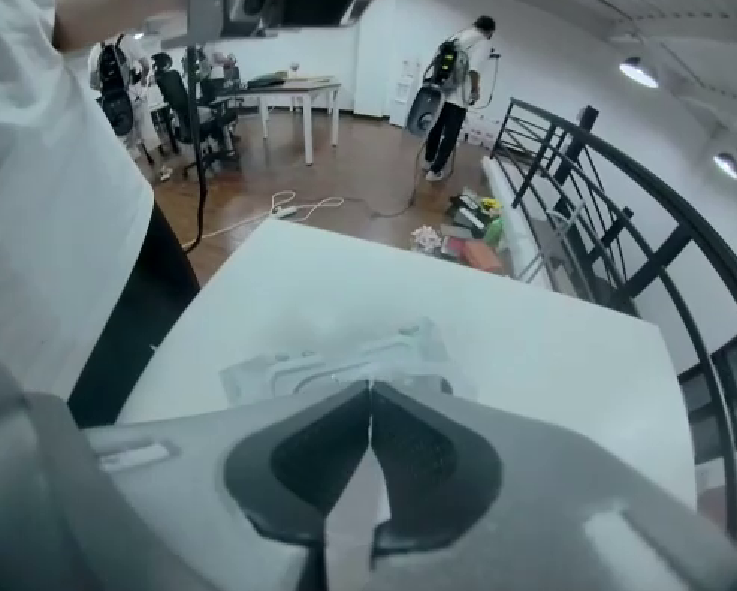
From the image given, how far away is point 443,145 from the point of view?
6.167 feet

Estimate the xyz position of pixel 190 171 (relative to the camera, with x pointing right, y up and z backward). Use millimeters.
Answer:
(-2059, 1362, -1957)

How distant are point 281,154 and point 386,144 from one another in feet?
4.732

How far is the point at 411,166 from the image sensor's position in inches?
92.27

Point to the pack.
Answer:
(319, 364)

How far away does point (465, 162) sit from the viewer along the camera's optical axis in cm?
268.2

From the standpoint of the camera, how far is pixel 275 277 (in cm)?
27.4

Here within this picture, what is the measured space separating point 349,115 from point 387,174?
2.591 metres

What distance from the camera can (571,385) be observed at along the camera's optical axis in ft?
0.687

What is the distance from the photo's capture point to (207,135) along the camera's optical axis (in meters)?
1.565

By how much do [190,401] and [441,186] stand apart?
2529mm

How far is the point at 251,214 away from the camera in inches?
62.70

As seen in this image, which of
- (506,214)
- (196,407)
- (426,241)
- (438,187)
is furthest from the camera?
(438,187)

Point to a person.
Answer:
(458, 77)

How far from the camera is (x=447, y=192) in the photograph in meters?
2.086

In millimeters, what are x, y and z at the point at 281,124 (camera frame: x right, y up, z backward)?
(-1460, 2768, -2968)

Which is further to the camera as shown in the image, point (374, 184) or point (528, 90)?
point (528, 90)

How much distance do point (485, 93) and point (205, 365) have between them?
4814mm

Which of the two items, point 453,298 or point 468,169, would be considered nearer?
point 453,298
